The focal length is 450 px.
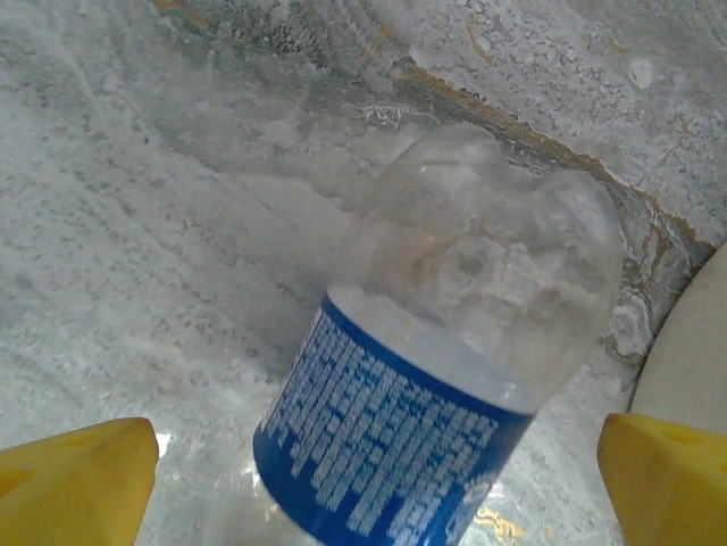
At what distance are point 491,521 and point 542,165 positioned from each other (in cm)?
12.9

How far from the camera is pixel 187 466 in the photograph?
0.435ft

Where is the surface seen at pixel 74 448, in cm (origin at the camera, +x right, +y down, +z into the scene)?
(-5.1, 3.0, 7.6)

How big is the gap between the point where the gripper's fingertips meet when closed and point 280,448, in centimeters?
2.1

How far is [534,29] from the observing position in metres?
0.14

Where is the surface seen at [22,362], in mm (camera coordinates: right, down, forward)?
(-93, 24, 119)

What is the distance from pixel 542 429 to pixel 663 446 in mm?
94

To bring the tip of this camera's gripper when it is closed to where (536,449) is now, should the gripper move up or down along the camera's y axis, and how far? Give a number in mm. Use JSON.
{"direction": "down", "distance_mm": 30}

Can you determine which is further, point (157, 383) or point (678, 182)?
point (678, 182)

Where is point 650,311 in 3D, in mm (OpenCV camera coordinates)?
(108, 14, 169)

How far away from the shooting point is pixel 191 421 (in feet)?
0.43

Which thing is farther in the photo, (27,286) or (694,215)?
(694,215)

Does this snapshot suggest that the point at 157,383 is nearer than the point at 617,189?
Yes

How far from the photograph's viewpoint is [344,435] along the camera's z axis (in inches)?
3.49

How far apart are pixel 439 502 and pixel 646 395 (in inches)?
4.65

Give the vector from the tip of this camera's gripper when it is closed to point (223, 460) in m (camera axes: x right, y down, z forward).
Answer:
(-0.046, 0.022, 0.042)

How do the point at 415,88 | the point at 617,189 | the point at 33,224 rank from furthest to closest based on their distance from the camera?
1. the point at 617,189
2. the point at 415,88
3. the point at 33,224

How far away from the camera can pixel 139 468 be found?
88 mm

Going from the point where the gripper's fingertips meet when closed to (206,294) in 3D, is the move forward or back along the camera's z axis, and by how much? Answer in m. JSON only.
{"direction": "forward", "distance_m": 0.035}

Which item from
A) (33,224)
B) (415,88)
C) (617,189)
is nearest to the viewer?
(33,224)

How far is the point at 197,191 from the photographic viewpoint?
12.4 centimetres

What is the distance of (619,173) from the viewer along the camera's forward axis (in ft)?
0.52

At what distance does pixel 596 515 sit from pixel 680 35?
182 millimetres

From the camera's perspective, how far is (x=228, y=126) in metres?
0.12

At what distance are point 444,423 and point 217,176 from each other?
8.9cm

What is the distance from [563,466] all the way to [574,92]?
13.5 cm

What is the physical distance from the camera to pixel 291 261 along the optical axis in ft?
0.44
